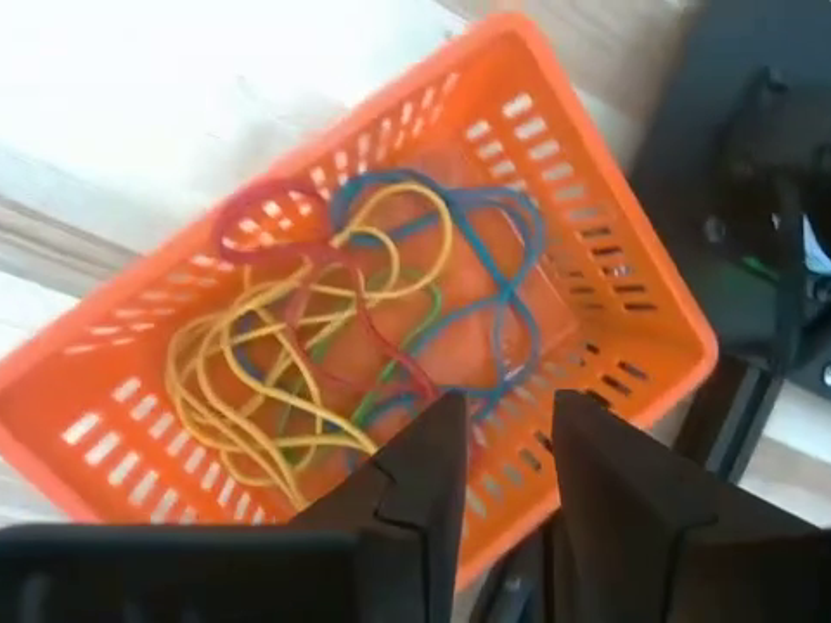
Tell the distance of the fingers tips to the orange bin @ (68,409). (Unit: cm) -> 10.8 cm
